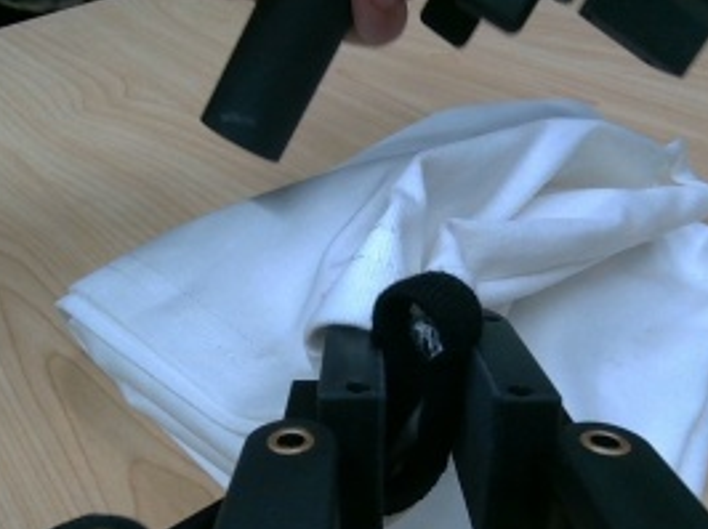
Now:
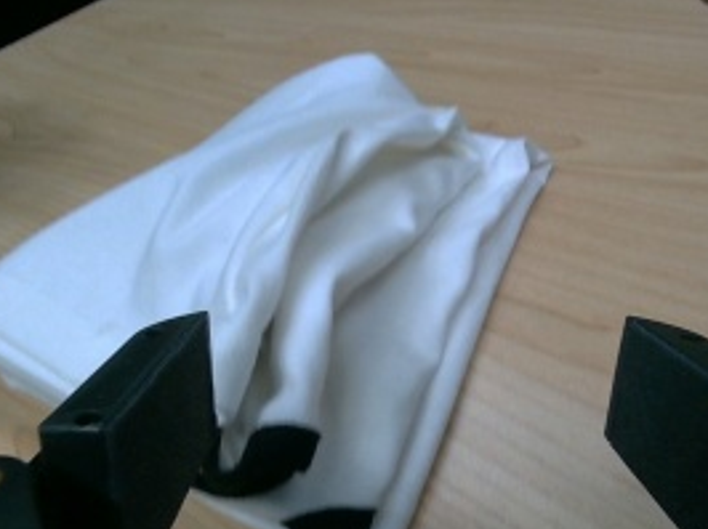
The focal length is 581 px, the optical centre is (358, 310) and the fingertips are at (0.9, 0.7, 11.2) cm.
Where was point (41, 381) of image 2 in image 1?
[183, 402]
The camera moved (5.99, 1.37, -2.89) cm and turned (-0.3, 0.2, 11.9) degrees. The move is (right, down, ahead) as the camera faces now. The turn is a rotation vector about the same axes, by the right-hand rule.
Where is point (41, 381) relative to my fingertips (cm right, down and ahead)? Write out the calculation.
Match in image 1: (183, 402)
Lens distortion: small
Without the rotation = (183, 402) rotated by (0.3, -0.2, -11.9) degrees = (203, 433)
Shift in x = 203 − 41 = 162 px
Pixels from centre = 203 − 358 = -155 px
Depth = (focal length × move right − pixels from centre × move ahead) ÷ shift = (581 × 5.99 − (-155) × (-2.89)) ÷ 162 = (3480.19 − 447.95) ÷ 162 = 3032.24 ÷ 162 = 18.7 cm
Right of the camera = (x − centre x) × depth ÷ focal length = (41 − 358) × 18.7 ÷ 581 = -10.2 cm
Down from the camera = (y − centre y) × depth ÷ focal length = (381 − 310) × 18.7 ÷ 581 = 2.3 cm
From the fingertips = (right, down, depth) − fingertips = (-10.2, 2.3, 18.7) − (0.9, 0.7, 11.2) = (-11.1, 1.6, 7.5) cm
Is that point where the fingertips would close? no
